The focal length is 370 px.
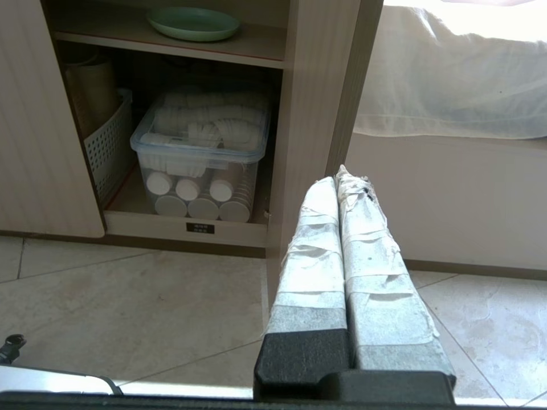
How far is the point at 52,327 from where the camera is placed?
0.814 meters

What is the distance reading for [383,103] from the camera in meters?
0.749

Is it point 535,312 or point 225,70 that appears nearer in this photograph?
point 535,312

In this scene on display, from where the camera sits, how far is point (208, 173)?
2.897 ft

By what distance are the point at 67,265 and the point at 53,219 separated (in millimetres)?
117

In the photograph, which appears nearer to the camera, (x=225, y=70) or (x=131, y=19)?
(x=131, y=19)

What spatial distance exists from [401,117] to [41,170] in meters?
0.776

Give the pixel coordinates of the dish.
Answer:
[194, 23]

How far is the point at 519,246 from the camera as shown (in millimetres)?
947

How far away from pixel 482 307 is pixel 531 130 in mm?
473

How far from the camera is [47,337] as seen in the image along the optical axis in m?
0.795

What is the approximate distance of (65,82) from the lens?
0.703 m

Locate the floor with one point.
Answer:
(112, 284)

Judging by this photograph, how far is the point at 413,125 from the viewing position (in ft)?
2.514

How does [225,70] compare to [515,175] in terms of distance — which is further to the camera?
[225,70]

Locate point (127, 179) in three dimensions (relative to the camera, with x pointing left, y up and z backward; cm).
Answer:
(40.1, 7.1, -106.4)

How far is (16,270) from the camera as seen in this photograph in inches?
36.20

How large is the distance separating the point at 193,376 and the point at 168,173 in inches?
17.63

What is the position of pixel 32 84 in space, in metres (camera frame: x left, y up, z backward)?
(0.433, 0.218, -0.702)
